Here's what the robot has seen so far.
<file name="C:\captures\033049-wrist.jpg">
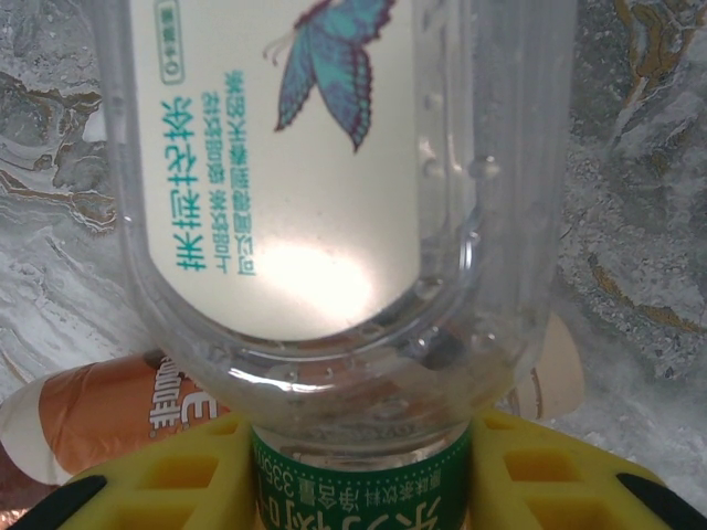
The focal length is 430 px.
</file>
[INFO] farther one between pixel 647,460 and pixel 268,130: Pixel 647,460
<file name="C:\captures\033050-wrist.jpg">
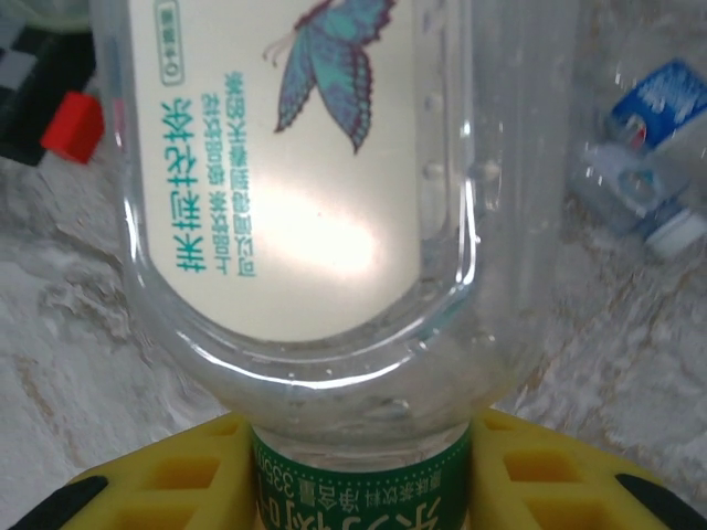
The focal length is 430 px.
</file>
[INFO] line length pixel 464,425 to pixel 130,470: 53 mm
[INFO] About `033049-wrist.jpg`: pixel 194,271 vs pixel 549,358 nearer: Pixel 194,271
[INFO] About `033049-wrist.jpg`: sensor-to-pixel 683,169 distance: 130 mm
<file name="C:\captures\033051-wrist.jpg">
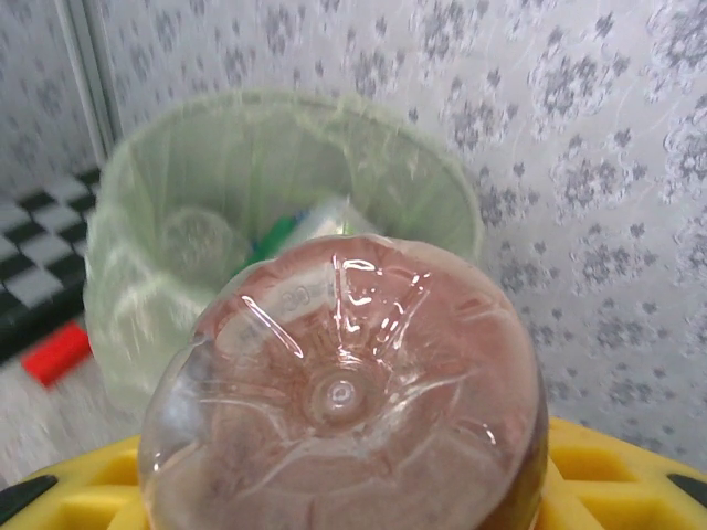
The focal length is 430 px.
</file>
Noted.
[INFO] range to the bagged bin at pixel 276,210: 471 mm
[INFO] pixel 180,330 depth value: 213 mm
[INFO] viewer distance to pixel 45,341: 477 mm
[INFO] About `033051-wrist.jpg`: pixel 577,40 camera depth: 326 mm
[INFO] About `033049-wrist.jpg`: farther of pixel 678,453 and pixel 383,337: Pixel 678,453
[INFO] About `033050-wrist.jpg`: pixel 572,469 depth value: 65 mm
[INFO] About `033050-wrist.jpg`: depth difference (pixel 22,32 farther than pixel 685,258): 125 mm
